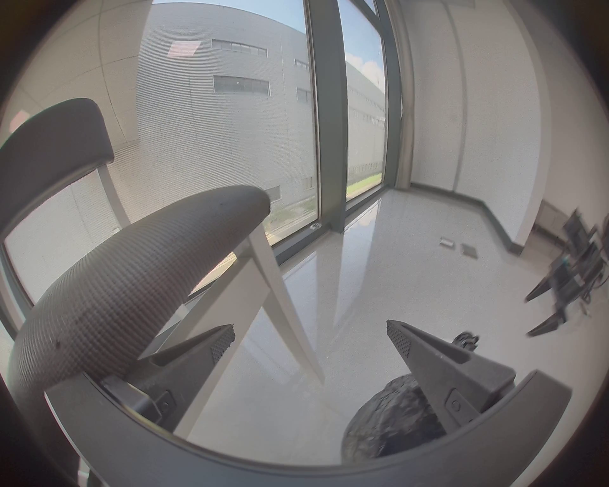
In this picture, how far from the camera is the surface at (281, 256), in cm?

80.4 cm from the camera.

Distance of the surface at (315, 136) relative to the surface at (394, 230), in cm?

It's about 79.3 cm.

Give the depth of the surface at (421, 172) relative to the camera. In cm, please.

That's 181.6 cm.

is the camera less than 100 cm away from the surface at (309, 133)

yes

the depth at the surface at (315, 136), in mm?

814 mm from the camera.

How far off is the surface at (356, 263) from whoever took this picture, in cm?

The depth is 79.4 cm.

